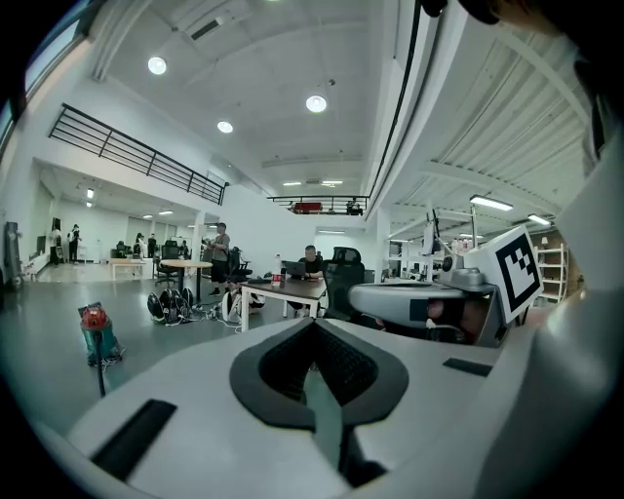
> What's the z-distance of pixel x=241, y=256 from the camera? Round it.
Approx. 5.0 metres
> Quick one: depth of pixel x=224, y=253? Round it.
Approx. 2.9 metres
> depth from camera for pixel x=338, y=158
Round it.
Approx. 6.4 metres
> Measured from the camera, is pixel x=424, y=136 farther than pixel x=379, y=182?
No
> I want the one farther from the camera, pixel x=199, y=206 or pixel x=386, y=311.
Pixel x=199, y=206
> Estimate, in the real 3D scene, the distance from pixel x=224, y=253 to pixel x=338, y=158. Round it.
Approx. 6.4 metres
